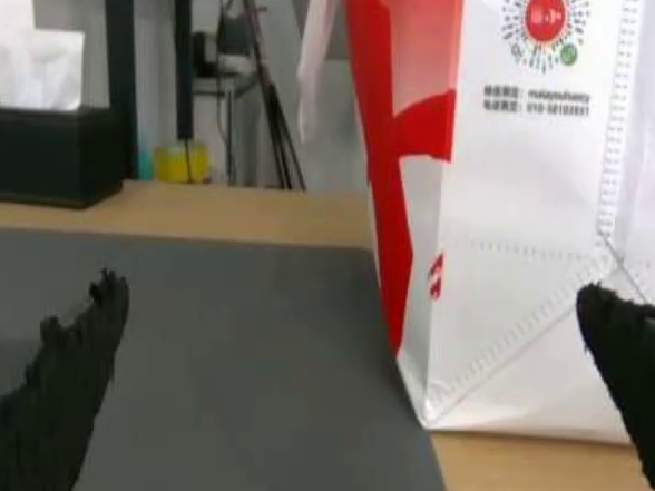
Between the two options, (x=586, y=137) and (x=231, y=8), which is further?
(x=231, y=8)

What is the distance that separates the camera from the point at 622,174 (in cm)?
31.9

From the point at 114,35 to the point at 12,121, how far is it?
1.003ft

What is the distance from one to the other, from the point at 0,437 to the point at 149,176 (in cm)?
114.2

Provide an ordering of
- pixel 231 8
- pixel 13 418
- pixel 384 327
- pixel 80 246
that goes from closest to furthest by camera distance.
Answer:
pixel 13 418
pixel 384 327
pixel 80 246
pixel 231 8

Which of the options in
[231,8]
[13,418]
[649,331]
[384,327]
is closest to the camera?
[13,418]

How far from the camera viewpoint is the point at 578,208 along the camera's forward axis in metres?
0.324

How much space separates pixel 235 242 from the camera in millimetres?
657

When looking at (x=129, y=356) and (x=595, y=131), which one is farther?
(x=129, y=356)

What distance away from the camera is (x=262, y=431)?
35.0cm

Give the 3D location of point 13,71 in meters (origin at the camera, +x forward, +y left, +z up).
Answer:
(0.781, 0.458, 0.189)

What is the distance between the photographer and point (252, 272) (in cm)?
57.8

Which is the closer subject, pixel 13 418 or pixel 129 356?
pixel 13 418

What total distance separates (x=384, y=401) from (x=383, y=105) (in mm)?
156

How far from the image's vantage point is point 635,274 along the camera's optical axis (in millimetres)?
327

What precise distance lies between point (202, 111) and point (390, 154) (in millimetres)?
1736

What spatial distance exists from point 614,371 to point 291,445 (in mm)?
253

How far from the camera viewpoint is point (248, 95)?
2511 millimetres

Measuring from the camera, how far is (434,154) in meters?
0.336

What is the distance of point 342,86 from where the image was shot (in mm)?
3050

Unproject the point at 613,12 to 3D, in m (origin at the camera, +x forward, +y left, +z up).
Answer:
(0.311, -0.158, 0.096)

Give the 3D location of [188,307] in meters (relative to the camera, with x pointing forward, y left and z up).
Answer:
(0.493, 0.129, -0.044)

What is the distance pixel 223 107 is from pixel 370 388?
178.3cm
